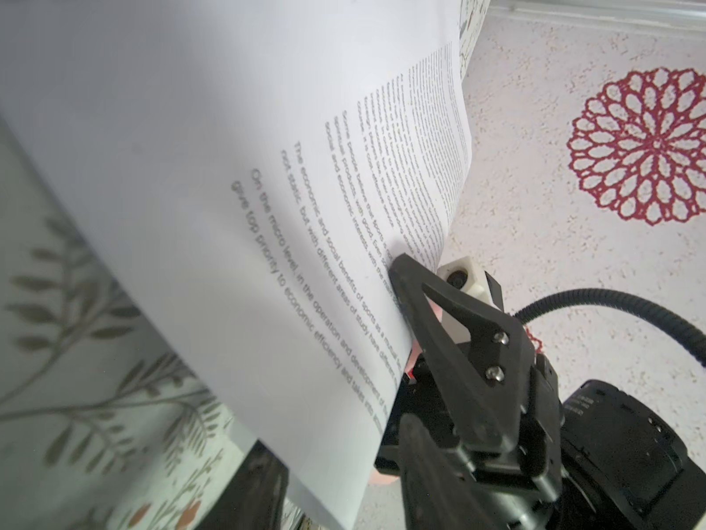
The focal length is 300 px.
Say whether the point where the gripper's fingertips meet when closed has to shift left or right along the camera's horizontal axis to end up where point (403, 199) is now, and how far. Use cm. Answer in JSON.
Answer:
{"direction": "right", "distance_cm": 2.8}

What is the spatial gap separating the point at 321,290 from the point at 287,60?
6.1 cm

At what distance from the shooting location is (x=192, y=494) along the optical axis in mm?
105

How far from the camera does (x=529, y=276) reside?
1.384ft

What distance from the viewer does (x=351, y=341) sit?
109 millimetres

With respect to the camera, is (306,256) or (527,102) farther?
(527,102)

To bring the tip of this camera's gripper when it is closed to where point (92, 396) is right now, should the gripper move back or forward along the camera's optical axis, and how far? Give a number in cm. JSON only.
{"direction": "back", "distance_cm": 3.7}

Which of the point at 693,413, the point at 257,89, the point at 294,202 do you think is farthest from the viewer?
the point at 693,413

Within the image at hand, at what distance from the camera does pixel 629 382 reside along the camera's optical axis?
1.253 feet

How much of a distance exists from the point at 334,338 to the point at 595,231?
46.0 centimetres

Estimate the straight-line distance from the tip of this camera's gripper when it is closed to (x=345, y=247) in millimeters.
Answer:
57

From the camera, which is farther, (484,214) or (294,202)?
(484,214)

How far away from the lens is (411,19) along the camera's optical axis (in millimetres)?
142

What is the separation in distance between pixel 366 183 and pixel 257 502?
0.102 meters

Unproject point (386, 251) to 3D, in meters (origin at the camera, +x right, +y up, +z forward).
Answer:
(0.014, 0.006, 0.133)

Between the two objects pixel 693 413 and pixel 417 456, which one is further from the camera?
pixel 693 413

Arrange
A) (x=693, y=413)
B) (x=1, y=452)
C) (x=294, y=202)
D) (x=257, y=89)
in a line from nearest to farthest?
1. (x=1, y=452)
2. (x=257, y=89)
3. (x=294, y=202)
4. (x=693, y=413)

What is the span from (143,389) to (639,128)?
0.592 m

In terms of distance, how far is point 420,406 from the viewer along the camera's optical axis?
0.512 ft

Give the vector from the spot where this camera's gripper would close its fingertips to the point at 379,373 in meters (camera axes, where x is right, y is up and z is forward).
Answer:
(0.013, 0.009, 0.025)

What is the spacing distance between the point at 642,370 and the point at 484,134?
361 millimetres

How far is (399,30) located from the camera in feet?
0.428

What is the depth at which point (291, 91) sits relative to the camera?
78 millimetres

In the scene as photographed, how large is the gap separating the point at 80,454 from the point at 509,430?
5.02 inches

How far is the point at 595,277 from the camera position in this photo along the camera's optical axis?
404 millimetres

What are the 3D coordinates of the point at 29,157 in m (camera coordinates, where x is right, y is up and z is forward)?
(-0.043, 0.013, 0.038)

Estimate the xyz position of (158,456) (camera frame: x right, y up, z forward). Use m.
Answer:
(-0.054, -0.050, 0.082)
